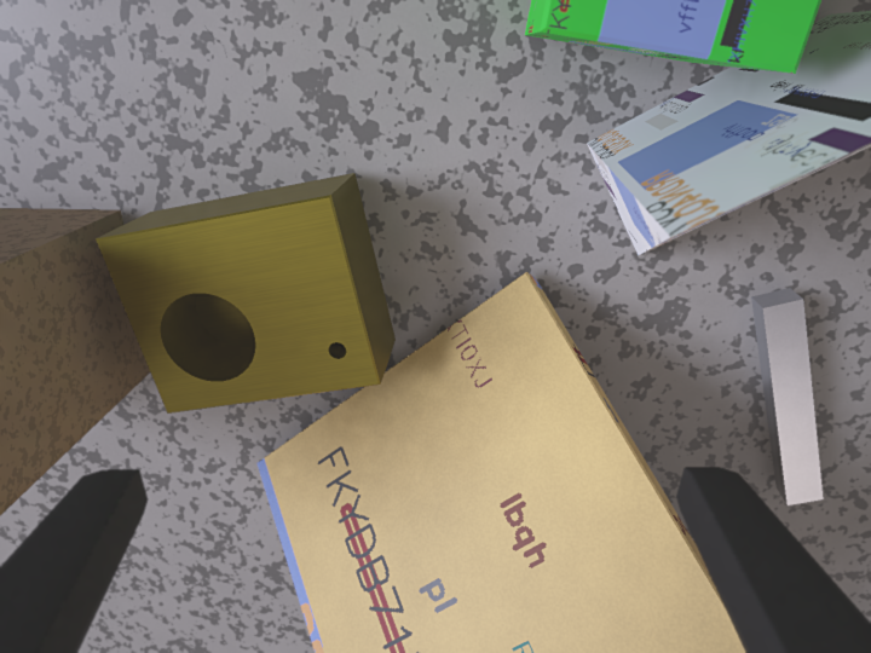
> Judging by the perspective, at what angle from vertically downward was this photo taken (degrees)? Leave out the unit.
24
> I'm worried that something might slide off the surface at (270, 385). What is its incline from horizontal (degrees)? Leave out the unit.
0
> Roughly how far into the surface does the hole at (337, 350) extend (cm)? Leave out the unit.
0.8
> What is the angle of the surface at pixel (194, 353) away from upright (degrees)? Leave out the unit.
0
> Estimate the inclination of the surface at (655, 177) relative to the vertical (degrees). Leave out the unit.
0
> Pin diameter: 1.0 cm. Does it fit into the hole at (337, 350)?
No
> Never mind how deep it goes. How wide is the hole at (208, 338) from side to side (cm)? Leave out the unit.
2.6
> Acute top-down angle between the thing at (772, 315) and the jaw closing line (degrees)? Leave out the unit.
72
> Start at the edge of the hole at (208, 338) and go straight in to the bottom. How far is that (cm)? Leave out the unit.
2.2
